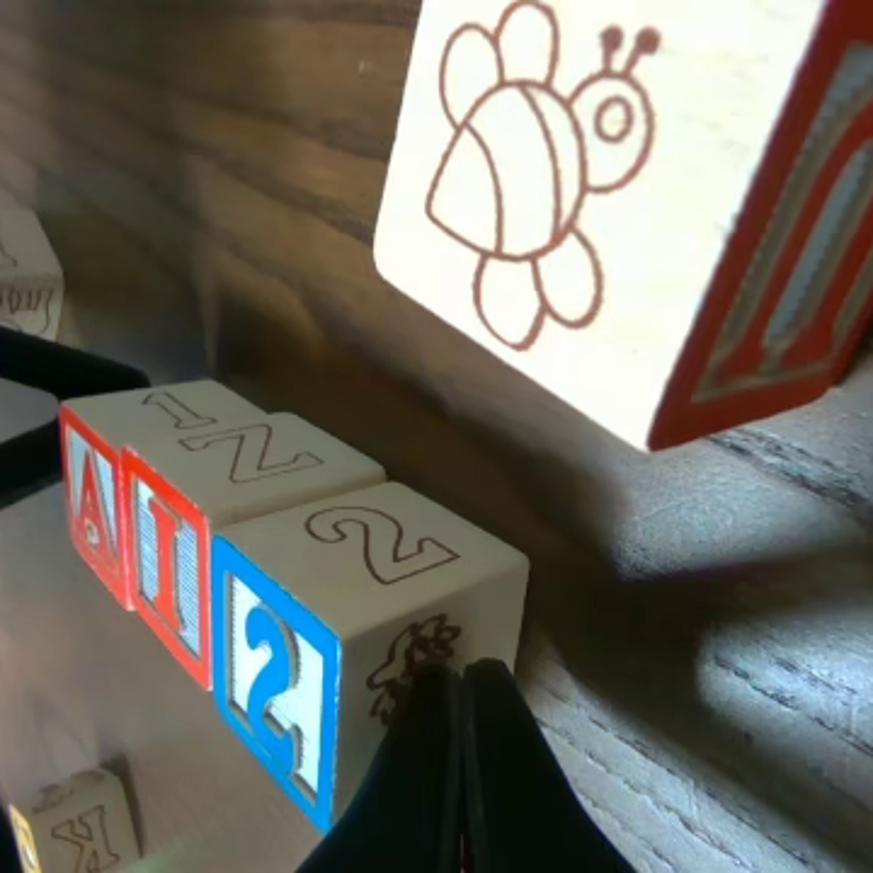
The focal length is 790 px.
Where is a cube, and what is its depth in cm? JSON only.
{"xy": [219, 476], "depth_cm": 11.2}
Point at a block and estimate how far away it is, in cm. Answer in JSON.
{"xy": [670, 158], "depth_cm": 4.3}
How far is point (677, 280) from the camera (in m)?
0.04
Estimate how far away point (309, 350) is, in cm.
12.9
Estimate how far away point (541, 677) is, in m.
0.10
